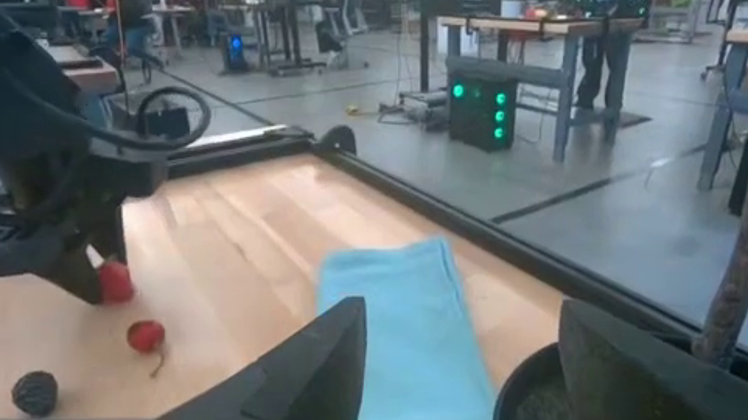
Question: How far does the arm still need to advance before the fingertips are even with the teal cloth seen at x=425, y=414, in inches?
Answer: The teal cloth: 5.6 in.

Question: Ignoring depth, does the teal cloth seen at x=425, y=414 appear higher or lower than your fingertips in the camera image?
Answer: The teal cloth seen at x=425, y=414 is lower in the camera image.

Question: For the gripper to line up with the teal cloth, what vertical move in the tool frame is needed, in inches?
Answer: You need 5.3 in down.

